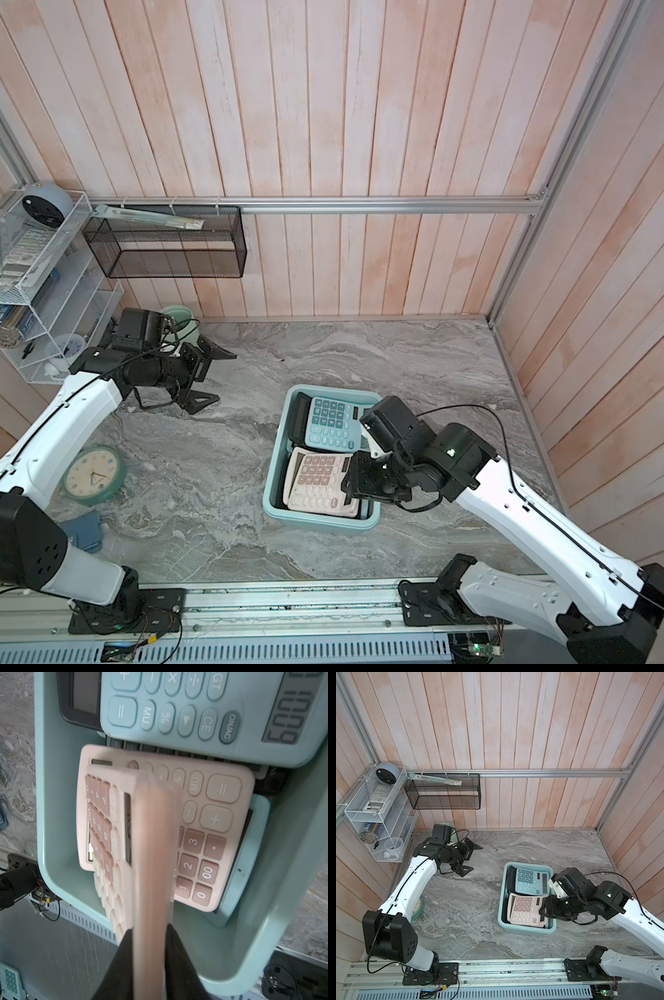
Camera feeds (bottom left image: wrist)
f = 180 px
[request] Does the light teal storage box located at (327, 848) appear on the right-hand side relative to the gripper?
[reply] yes
[request] camera image wise should i go up or down to be aiming at the light teal storage box located at (327, 848)
Tell me briefly.
[reply] Up.
[request] Along the approach vector, what's the offset from the TCP to the light teal storage box located at (327, 848)? [cm] Tell me briefly.
[reply] 1.7 centimetres more.
